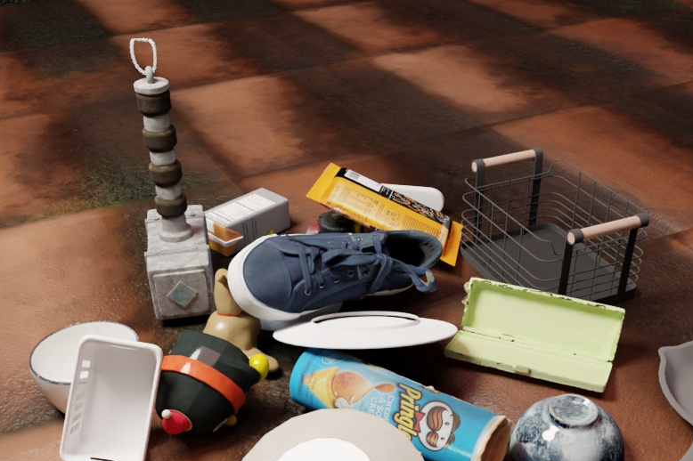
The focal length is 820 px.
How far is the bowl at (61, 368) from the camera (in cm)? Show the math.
Edges: (49, 401), (126, 325)
Actual span ~ 11.9 cm
Span in the image = sqrt((126 - 49)**2 + (401 - 325)**2) = 108 px
Depth = focal length * actual span / span in the image = 820 * 11.9 / 108 = 90.4 cm
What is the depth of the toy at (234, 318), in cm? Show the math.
Edges: (214, 274), (276, 371)
Actual span ~ 13.5 cm
Span in the image = sqrt((276 - 214)**2 + (371 - 274)**2) = 115 px
Depth = focal length * actual span / span in the image = 820 * 13.5 / 115 = 96.3 cm
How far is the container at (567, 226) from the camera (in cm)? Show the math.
Edges: (462, 195), (644, 233)
Actual span ~ 24.6 cm
Span in the image = sqrt((644 - 462)**2 + (233 - 195)**2) = 186 px
Depth = focal length * actual span / span in the image = 820 * 24.6 / 186 = 108.5 cm
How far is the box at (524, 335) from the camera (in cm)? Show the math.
Edges: (462, 316), (616, 351)
Actual span ~ 18.5 cm
Span in the image = sqrt((616 - 462)**2 + (351 - 316)**2) = 158 px
Depth = focal length * actual span / span in the image = 820 * 18.5 / 158 = 96.0 cm
